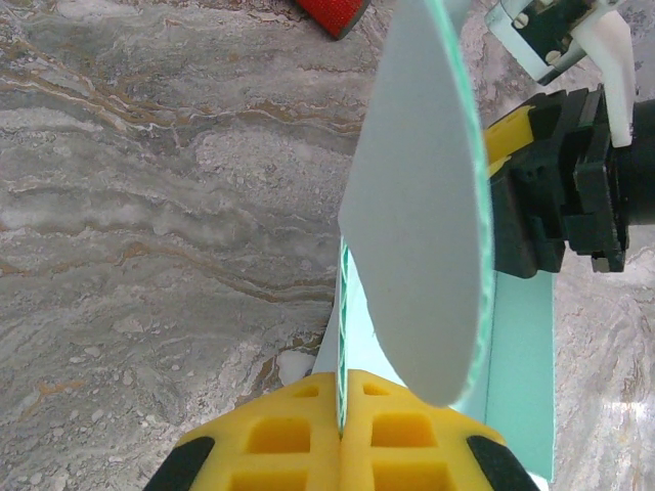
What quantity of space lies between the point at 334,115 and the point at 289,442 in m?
0.23

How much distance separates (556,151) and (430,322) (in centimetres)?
14.2

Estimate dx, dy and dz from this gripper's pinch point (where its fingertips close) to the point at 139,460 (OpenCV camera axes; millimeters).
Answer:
(-75, 47, 58)

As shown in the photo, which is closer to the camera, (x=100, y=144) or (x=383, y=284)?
(x=383, y=284)

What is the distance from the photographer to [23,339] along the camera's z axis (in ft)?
0.49

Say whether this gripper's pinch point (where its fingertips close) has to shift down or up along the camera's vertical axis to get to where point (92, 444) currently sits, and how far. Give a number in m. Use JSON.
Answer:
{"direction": "down", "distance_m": 0.038}

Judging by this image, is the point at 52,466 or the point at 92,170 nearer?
the point at 52,466

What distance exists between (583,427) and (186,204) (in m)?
0.28

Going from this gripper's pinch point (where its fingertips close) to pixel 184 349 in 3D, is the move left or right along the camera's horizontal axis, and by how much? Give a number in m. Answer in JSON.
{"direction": "left", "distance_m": 0.065}

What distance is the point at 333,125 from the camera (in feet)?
0.87

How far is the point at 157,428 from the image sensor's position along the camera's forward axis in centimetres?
15.7

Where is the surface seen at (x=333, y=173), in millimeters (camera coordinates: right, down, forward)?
(0, -45, 250)

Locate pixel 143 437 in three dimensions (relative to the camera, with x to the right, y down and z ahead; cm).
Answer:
(-7.3, 7.4, 15.4)

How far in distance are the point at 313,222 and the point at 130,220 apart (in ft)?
0.31

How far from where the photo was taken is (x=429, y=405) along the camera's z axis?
0.07 meters

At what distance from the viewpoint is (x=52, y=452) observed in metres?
0.14

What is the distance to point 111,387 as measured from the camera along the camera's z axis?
15.6 centimetres

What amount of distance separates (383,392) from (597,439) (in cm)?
26.9

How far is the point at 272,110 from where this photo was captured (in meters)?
0.25

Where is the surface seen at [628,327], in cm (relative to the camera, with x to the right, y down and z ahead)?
(24.7, 6.8, 33.1)

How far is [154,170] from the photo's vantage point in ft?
0.65

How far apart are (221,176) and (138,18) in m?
0.11

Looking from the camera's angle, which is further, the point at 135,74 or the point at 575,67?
the point at 575,67

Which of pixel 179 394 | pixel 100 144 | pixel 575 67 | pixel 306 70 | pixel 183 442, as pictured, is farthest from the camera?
pixel 575 67

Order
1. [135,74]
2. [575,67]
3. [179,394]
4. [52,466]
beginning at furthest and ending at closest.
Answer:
[575,67] → [135,74] → [179,394] → [52,466]

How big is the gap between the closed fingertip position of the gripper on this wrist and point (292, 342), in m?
0.11

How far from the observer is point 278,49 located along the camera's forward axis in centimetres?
27.0
